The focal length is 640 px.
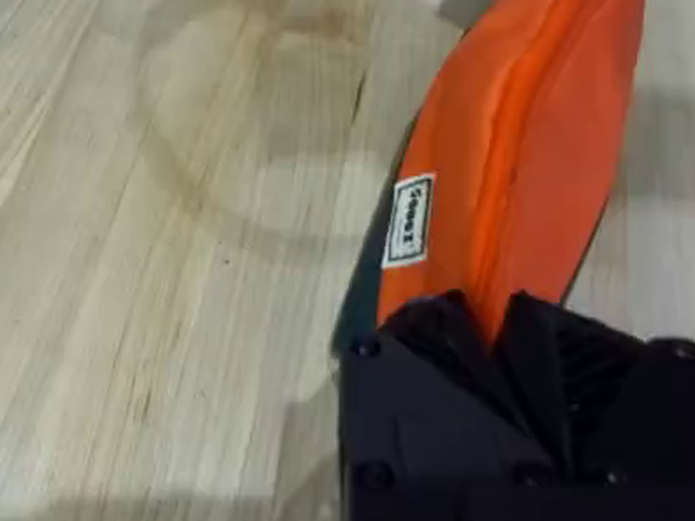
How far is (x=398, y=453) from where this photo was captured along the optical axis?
113 mm

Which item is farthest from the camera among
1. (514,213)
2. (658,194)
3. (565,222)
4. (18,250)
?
(658,194)

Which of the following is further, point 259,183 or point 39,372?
point 259,183

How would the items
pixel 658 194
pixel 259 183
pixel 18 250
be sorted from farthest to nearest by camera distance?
pixel 658 194 → pixel 259 183 → pixel 18 250

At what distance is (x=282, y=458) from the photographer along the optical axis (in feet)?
0.781

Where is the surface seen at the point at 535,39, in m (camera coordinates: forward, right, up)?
(0.211, 0.061, 0.072)

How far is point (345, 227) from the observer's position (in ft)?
0.930

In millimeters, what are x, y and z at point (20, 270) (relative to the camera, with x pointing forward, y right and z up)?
(254, -132, -4)

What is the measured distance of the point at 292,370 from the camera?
0.253 metres

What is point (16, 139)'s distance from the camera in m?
0.279

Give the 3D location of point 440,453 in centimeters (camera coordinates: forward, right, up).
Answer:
(11.3, 1.6, -3.4)

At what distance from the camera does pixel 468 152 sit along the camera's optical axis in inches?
8.11

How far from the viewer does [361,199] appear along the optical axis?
0.291 m

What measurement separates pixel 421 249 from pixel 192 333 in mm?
98

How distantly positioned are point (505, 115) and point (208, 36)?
0.180 m

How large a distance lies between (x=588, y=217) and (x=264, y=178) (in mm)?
137

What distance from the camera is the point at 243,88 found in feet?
1.012

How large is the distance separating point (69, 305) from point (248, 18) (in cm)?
17.2

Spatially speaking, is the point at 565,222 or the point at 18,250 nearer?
the point at 565,222

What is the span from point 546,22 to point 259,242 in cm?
13.9

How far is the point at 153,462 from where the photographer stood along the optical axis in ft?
0.758

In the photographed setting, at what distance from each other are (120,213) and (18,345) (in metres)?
0.067
